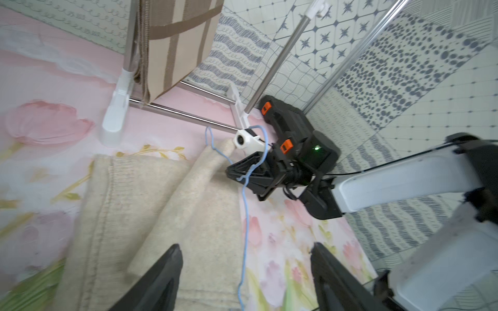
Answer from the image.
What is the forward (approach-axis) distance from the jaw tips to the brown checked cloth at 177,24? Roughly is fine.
The forward offset of the brown checked cloth at 177,24 from the gripper's fingertips along the tool axis is 0.35 m.

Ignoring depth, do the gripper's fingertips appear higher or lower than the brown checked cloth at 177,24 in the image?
The gripper's fingertips are lower in the image.

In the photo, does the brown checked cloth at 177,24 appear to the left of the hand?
Yes

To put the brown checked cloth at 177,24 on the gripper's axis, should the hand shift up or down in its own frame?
For pointing at the brown checked cloth at 177,24, the required vertical shift in gripper coordinates is up.

